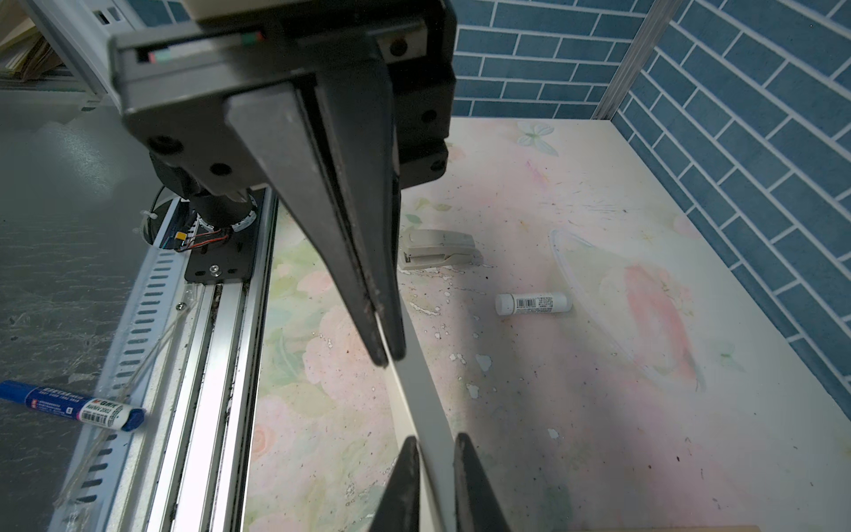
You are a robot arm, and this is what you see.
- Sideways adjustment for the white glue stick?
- Right 0.13 m.
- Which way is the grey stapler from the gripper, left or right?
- Right.
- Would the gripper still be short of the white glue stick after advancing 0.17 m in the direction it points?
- Yep.
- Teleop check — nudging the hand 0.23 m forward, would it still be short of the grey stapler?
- Yep.
